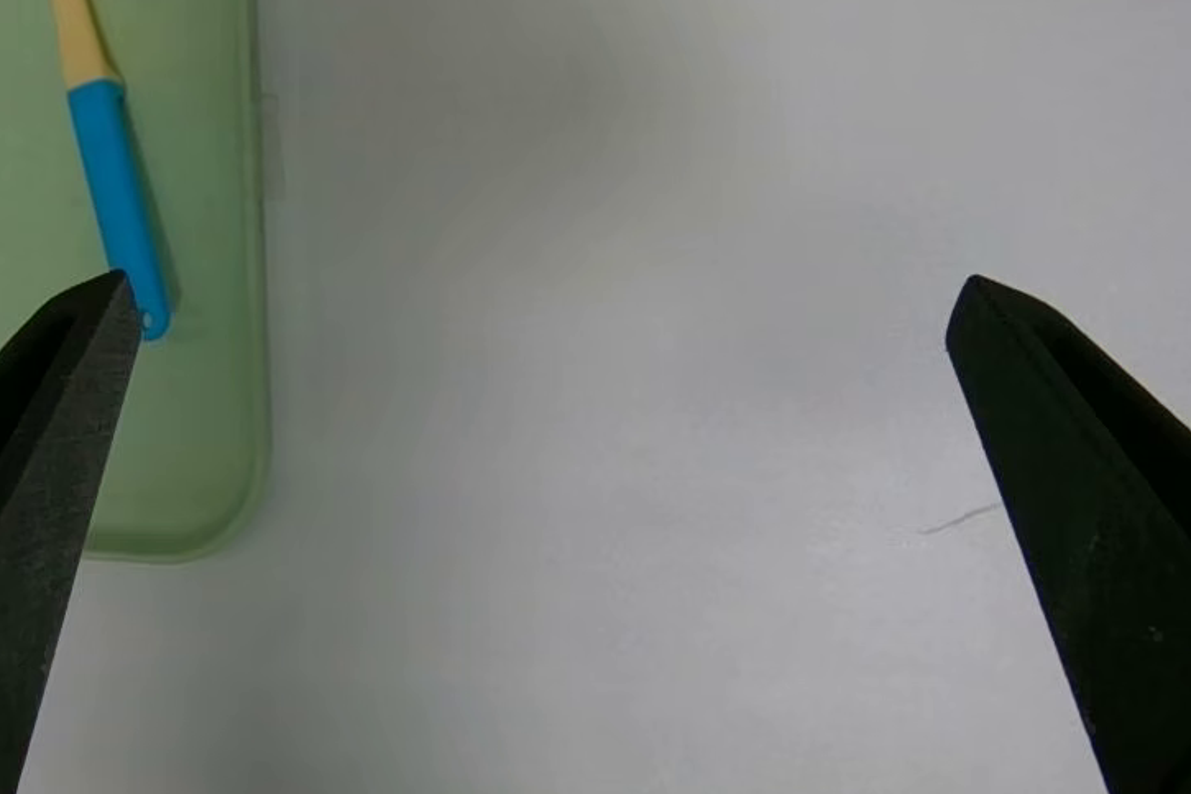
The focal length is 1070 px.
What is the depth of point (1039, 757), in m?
0.292
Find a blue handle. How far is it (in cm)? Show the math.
Pixel: (91, 99)
Edges: (92, 81), (148, 339)
Size in pixels = sqrt((148 - 92)**2 + (339 - 81)**2) = 264 px
True size ~ 7.7 cm
Distance from the camera = focal length * true size / size in pixels = 1070 * 7.7 / 264 = 31.2 cm
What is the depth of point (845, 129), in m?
0.286
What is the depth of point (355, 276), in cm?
31.7
